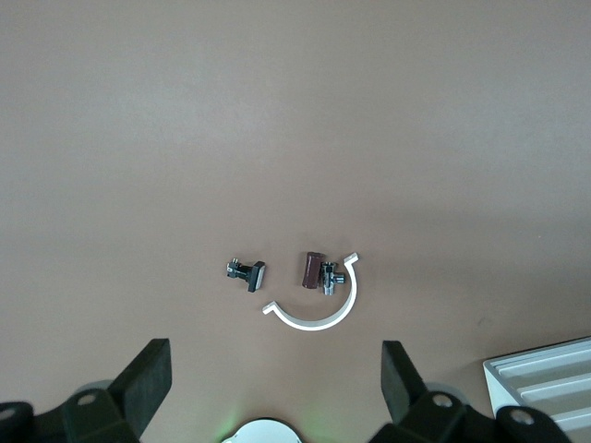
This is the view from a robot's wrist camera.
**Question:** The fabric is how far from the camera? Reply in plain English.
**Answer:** This photo doesn't show any fabric.

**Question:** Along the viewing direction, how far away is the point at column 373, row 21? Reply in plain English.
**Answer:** The depth is 57.0 cm.

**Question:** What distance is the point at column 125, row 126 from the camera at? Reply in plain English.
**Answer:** About 61.5 cm.

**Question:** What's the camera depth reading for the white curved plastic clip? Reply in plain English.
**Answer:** I'd estimate 65.8 cm.

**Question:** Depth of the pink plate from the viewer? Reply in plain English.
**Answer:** I can't spot any pink plate.

